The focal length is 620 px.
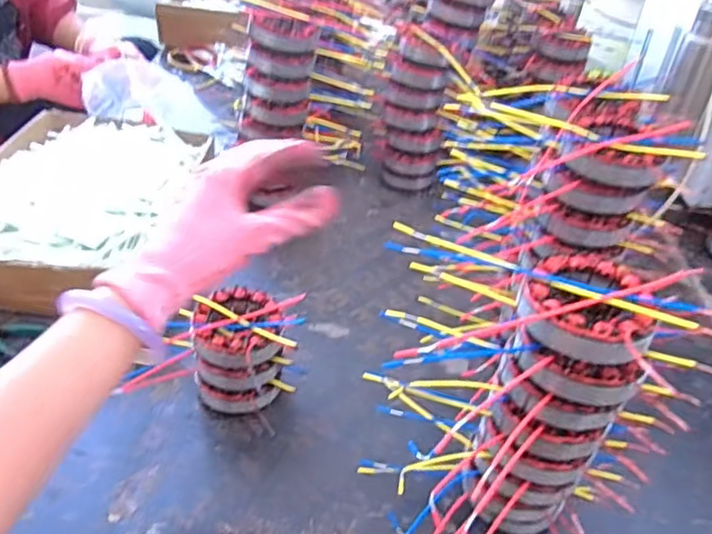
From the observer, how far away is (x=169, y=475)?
0.555m

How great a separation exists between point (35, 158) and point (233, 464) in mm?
475

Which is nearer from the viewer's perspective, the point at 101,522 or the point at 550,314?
the point at 550,314

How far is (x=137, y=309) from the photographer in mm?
363

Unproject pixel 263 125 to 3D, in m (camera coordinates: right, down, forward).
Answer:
(-0.123, -0.187, 0.817)

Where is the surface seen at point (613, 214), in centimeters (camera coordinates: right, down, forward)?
(22.2, -4.5, 53.1)

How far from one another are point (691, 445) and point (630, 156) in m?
0.319

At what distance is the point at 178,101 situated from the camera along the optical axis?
33.61 inches

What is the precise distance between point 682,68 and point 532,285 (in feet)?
1.991

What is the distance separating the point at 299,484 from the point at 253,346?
132 mm

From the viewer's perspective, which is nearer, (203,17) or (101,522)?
(101,522)

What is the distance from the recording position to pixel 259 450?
58.5 cm

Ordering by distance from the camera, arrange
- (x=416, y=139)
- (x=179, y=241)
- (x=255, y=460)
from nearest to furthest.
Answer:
(x=179, y=241), (x=255, y=460), (x=416, y=139)

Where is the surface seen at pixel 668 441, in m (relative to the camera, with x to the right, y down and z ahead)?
(0.317, 0.177, 0.624)

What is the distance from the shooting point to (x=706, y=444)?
2.051ft

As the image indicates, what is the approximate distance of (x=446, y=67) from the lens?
2.858ft

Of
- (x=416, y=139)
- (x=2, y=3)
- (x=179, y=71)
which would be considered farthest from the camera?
(x=179, y=71)

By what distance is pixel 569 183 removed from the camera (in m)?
0.531

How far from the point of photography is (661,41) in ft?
3.307

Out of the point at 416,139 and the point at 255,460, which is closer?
the point at 255,460

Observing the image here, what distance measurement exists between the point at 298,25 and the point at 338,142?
0.202 meters

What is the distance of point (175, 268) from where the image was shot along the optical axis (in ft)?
1.217

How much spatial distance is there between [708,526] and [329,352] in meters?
0.394
